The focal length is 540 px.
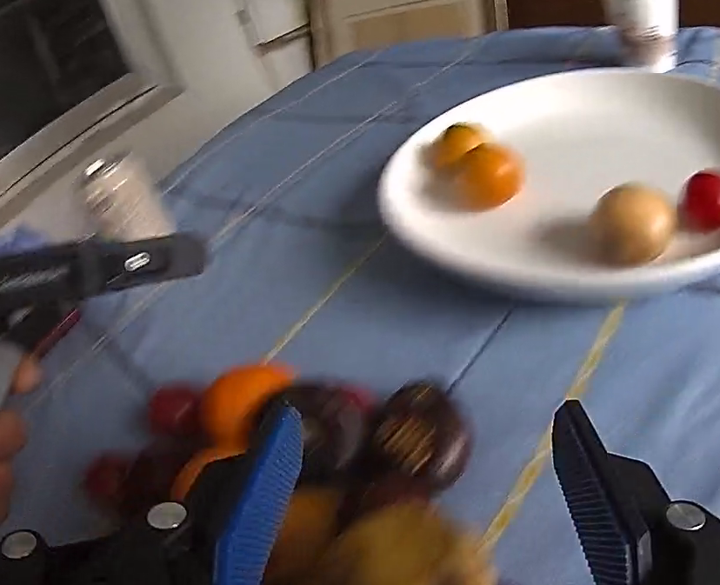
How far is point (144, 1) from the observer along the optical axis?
1260 millimetres

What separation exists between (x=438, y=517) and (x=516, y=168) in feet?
0.730

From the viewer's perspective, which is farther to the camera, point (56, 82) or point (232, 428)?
point (56, 82)

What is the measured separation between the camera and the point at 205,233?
1.473 feet

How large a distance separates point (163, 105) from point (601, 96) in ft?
4.390

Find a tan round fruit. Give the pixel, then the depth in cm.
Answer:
(630, 222), 22.3 cm

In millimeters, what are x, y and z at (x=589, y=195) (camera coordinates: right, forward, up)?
(136, 295, 58)

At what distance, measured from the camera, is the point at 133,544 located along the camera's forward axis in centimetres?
7.3

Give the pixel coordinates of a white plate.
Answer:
[477,257]

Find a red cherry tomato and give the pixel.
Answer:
(710, 201)

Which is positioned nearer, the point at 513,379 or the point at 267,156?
the point at 513,379

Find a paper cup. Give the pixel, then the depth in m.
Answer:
(643, 20), 0.391 m

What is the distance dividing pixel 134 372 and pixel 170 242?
14.8 cm

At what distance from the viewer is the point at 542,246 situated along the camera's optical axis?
27.4 cm

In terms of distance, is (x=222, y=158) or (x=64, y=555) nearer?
(x=64, y=555)

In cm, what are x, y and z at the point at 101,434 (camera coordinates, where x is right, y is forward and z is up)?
(-15.8, 28.9, -8.5)

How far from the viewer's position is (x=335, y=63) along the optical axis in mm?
759

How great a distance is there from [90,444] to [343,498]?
7.50 inches

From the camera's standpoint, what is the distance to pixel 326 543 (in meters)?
0.166

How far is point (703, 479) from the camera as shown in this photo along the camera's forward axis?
15.4 centimetres

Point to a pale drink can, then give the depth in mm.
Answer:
[123,201], 414 mm

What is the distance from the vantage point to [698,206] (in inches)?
8.90
